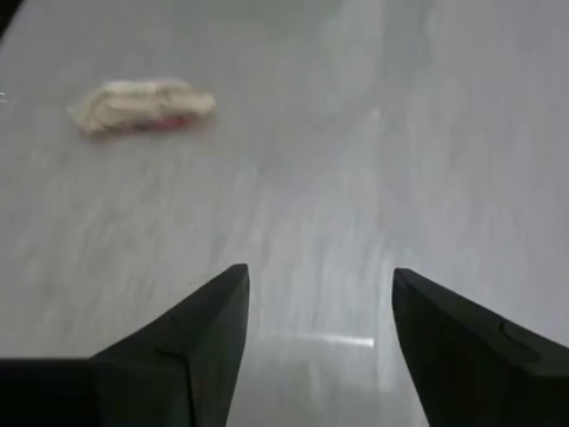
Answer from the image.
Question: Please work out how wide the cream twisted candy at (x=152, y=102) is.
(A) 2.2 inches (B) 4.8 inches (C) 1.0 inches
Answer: (C)

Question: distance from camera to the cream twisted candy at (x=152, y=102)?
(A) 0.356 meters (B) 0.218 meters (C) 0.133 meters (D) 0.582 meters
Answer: (B)

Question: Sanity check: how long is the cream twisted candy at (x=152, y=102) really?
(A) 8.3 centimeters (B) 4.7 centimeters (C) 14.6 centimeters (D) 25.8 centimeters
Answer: (A)

